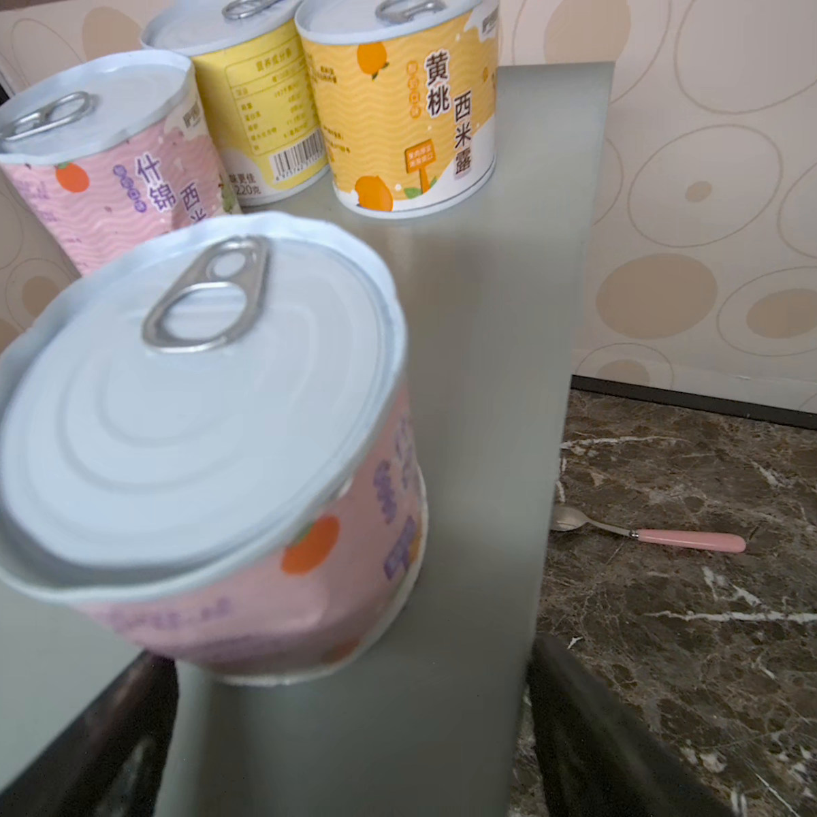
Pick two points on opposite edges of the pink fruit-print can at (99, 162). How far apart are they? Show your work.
True size ≈ 6.5 cm
Opposite edges: (21, 195), (203, 119)
Apparent size = √((203 − 21)² + (195 − 119)²) = 197 px
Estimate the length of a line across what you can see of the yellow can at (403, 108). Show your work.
True size ≈ 6.9 cm
Opposite edges: (316, 108), (494, 108)
Apparent size = 494 − 316 = 178 px
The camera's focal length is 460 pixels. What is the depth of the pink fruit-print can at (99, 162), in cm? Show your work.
Depth = focal length × true size / apparent size = 460 × 6.5 / 197 = 15.2 cm
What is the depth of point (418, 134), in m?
0.170
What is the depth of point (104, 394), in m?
0.076
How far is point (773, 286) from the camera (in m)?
0.426
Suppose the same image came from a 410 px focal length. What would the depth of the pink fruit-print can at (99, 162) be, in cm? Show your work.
Depth = focal length × true size / apparent size = 410 × 6.5 / 197 = 13.5 cm
